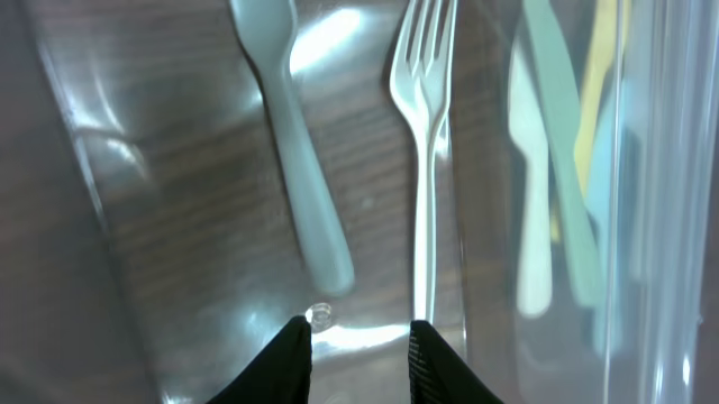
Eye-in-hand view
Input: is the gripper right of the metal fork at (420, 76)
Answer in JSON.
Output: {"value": false}
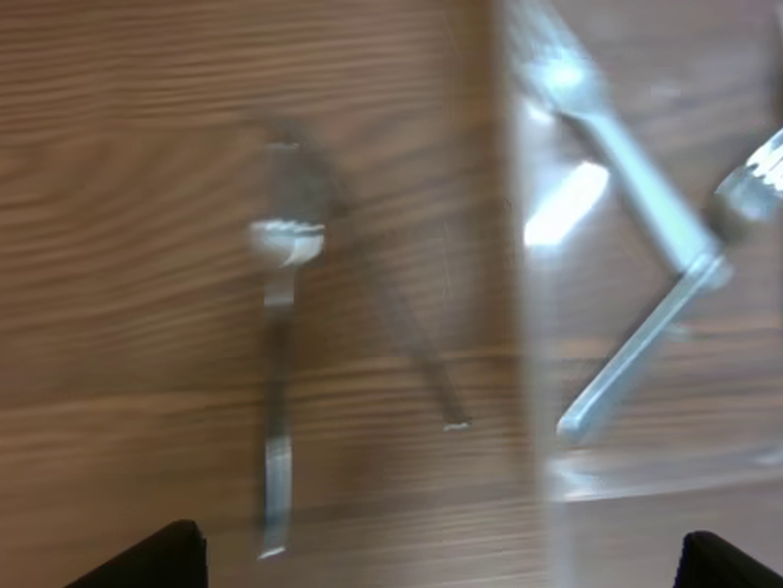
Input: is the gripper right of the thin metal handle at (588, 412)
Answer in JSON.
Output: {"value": false}
